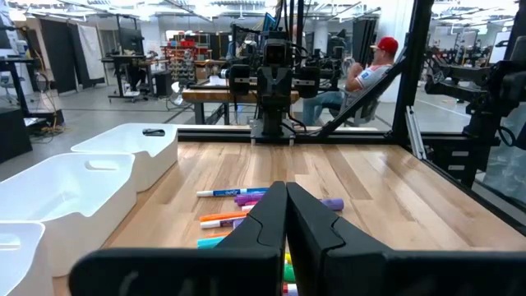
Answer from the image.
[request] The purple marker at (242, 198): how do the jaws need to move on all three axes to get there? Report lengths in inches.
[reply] The move is 2.0 inches to the left, 7.0 inches down and 11.9 inches forward.
